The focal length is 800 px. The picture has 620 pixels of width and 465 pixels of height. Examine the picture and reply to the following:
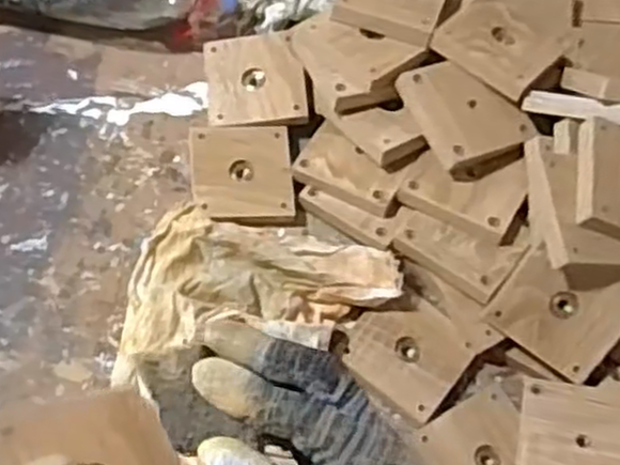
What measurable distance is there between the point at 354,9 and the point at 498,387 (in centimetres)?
31.5

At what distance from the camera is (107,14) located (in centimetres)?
66.4

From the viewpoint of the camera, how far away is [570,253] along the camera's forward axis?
578 mm

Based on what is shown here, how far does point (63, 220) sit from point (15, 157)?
75mm

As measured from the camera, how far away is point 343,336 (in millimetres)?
622

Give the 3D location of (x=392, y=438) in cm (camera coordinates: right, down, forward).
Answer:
(3.3, 8.8, 35.0)

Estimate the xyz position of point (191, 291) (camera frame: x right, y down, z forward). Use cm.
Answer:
(-8.6, 4.3, 57.2)

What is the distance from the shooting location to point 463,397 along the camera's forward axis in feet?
2.08

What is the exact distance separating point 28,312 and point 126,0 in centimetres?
27.4

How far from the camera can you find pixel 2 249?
0.60 m

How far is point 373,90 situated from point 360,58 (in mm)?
27

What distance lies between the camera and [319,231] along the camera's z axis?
2.185ft

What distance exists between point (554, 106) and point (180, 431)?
420 mm

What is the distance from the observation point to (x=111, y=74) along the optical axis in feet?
2.23

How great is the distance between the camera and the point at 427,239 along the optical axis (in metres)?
0.64

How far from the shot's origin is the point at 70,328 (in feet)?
1.90

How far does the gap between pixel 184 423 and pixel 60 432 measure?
0.179ft

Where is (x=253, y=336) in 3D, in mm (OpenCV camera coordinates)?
(-26, 47, 365)
